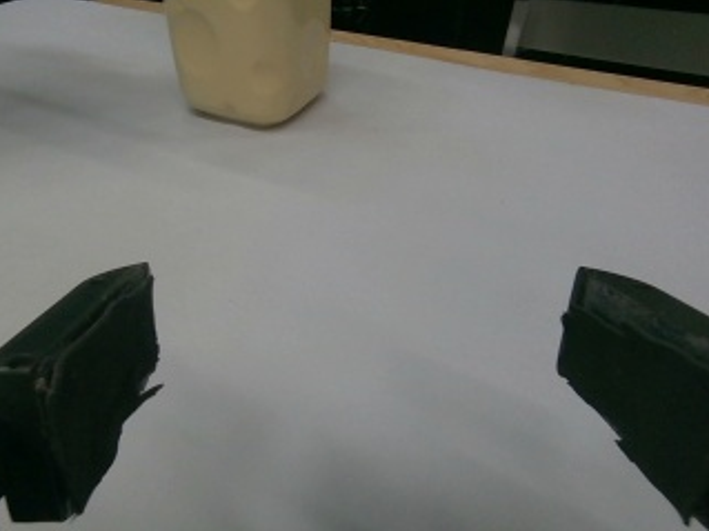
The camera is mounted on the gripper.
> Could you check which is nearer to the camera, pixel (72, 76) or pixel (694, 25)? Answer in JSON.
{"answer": "pixel (72, 76)"}
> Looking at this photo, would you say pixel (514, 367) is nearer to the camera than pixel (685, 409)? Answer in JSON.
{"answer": false}
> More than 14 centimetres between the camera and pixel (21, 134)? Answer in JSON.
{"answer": true}
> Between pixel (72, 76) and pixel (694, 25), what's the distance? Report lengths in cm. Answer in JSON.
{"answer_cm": 160.7}
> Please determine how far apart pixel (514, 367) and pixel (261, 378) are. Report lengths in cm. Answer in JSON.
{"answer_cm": 9.0}
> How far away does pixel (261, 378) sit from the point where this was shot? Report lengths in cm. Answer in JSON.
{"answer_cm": 16.7}
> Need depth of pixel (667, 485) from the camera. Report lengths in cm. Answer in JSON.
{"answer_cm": 7.5}
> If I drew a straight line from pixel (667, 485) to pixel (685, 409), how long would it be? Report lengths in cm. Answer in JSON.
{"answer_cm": 1.3}
